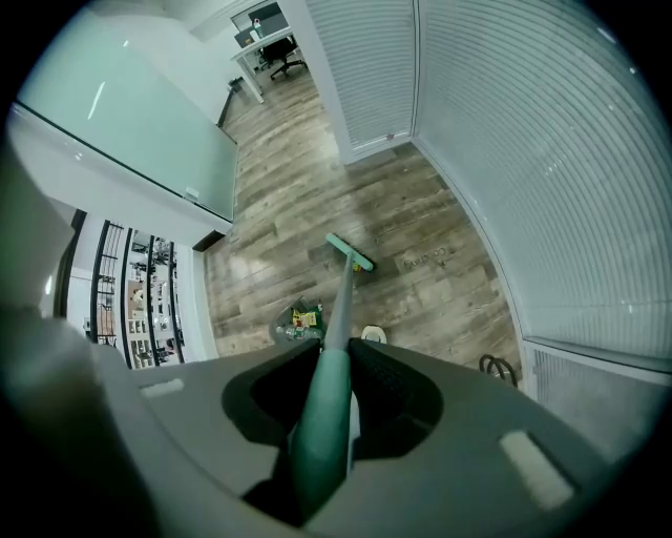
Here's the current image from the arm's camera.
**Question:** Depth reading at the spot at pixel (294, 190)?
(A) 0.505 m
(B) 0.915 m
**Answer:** B

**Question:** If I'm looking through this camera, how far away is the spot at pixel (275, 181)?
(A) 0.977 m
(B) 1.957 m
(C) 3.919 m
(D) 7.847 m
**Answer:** A

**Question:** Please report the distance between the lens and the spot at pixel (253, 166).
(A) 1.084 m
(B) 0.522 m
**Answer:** A

